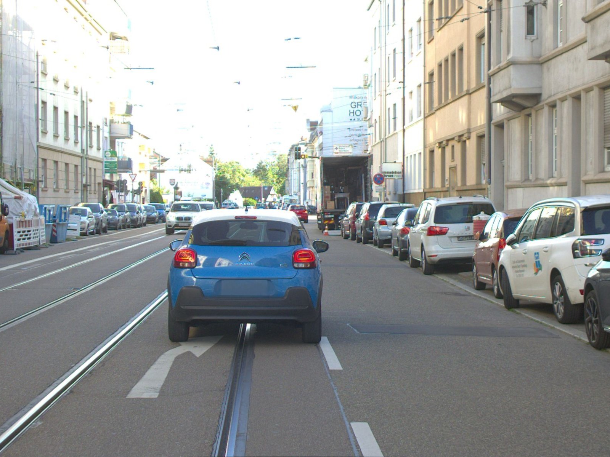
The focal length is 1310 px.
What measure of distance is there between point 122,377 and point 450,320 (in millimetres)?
7597

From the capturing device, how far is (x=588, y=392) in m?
11.2

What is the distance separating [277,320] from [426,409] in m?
3.66

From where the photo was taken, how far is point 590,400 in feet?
35.4

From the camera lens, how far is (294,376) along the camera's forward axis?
465 inches

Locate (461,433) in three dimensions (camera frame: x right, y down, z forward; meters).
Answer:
(1.08, 1.41, 9.03)

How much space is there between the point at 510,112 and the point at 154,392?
32759 millimetres

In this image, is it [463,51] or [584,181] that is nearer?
[584,181]

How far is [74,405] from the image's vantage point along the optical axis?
10062 millimetres

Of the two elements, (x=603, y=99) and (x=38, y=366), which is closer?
(x=38, y=366)

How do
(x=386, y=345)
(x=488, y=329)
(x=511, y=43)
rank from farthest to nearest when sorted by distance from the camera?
(x=511, y=43)
(x=488, y=329)
(x=386, y=345)

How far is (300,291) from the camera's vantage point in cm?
1354

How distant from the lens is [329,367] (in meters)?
12.5

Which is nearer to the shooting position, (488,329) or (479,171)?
(488,329)

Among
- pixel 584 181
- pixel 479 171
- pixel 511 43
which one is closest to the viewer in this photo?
pixel 584 181

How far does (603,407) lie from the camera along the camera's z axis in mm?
10402

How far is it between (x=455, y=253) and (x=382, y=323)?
1190 centimetres

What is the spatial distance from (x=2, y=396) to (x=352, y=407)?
2796 millimetres

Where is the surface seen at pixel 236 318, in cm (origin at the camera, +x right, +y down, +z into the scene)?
(-70, 93, 1351)

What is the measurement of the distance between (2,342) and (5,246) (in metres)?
24.1

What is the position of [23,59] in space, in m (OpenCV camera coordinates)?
(-11.74, -7.00, 54.14)

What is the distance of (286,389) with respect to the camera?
10929mm

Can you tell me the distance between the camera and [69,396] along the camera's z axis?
10.7m
